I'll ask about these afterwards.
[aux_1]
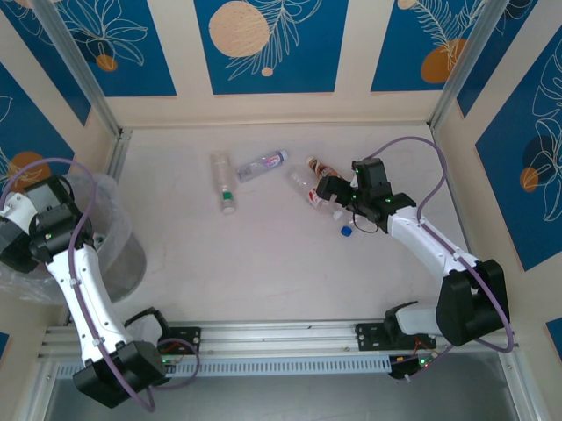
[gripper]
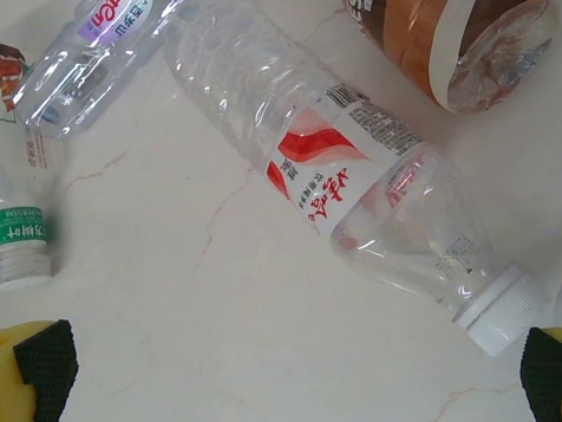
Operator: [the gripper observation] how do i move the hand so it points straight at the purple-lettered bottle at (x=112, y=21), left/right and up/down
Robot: 4.8 inches left / 1.2 inches up
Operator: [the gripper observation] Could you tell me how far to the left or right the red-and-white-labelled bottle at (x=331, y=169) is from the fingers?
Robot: 0.5 inches right
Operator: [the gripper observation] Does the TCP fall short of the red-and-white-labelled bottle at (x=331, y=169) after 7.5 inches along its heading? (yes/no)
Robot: No
